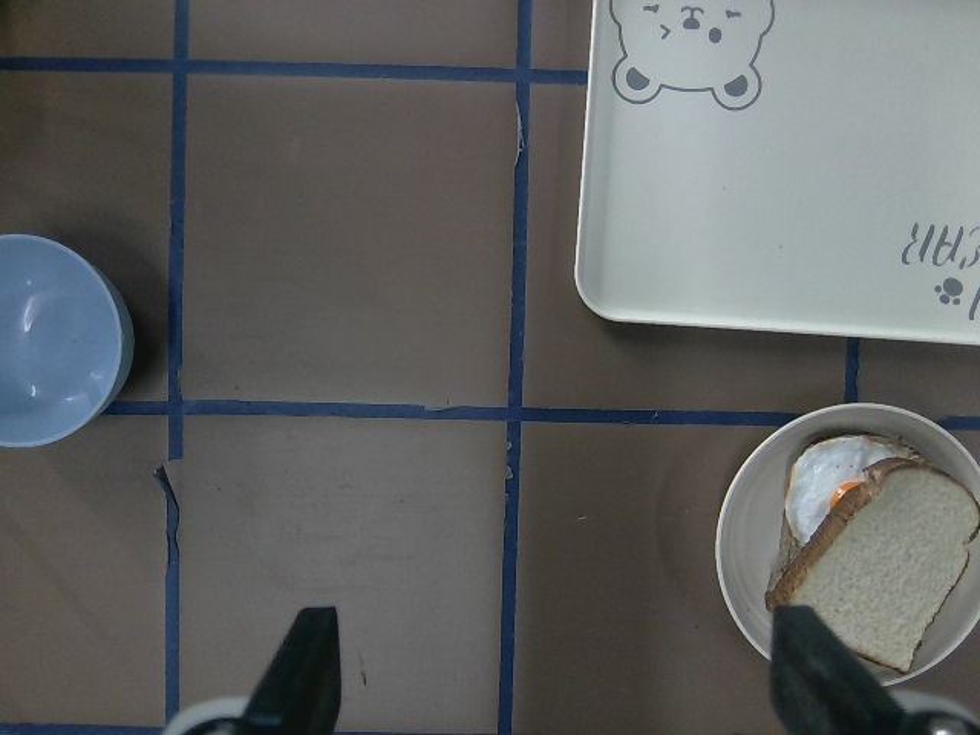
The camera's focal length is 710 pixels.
Relative to the end effector, the bread @ <879, 567> falls on the right.
The forward offset of the bread @ <879, 567> from the gripper's fingertips along the approach axis is thirty centimetres.
